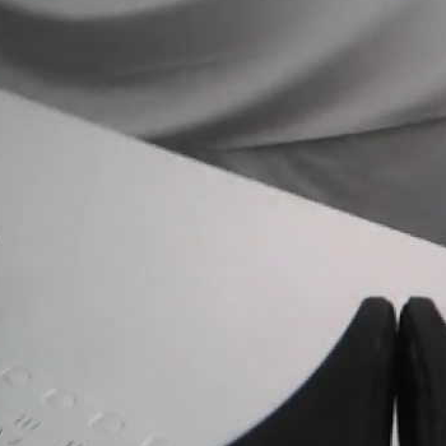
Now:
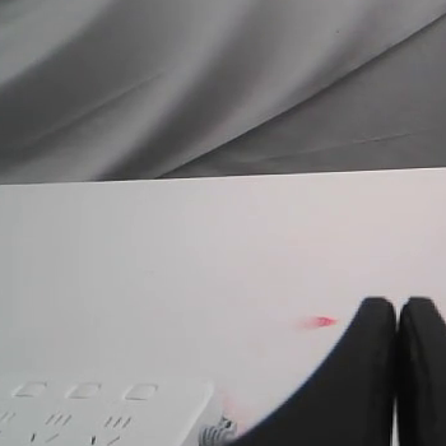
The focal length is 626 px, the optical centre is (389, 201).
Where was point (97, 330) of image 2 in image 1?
[134, 339]
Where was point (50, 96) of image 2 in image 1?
[157, 40]
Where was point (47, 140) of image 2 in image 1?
[140, 79]
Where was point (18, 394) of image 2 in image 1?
[46, 401]
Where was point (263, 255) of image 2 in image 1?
[310, 310]
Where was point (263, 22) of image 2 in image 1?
[378, 42]
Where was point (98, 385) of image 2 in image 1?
[122, 421]
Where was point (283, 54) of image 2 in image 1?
[387, 78]
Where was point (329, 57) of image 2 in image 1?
[429, 97]
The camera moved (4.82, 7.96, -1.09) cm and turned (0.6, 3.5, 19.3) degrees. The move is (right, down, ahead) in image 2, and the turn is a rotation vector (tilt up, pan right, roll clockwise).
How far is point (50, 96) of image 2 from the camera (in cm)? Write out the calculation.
Match in image 1: (157, 40)
Lens distortion: small
Corrected for the turn = (157, 40) rotated by (-0.6, -3.5, -19.3) degrees = (73, 137)
Shift in y = 137 - 96 = 41 px
Pixels from centre = 137 - 201 = -64 px
Depth = (focal length · move down - pixels from centre · move ahead) / shift = (626 · 7.96 - (-64) · (-1.09)) / 41 = (4982.96 - 69.76) / 41 = 4913.2 / 41 = 119.8 cm
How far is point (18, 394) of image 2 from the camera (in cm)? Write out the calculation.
Match in image 1: (46, 401)
Lens distortion: small
Corrected for the turn = (46, 401) rotated by (-0.6, -3.5, -19.3) degrees = (85, 527)
Shift in y = 527 - 394 = 133 px
Pixels from centre = 527 - 201 = 326 px
Depth = (focal length · move down - pixels from centre · move ahead) / shift = (626 · 7.96 - 326 · (-1.09)) / 133 = (4982.96 - (-355.34)) / 133 = 5338.3 / 133 = 40.1 cm
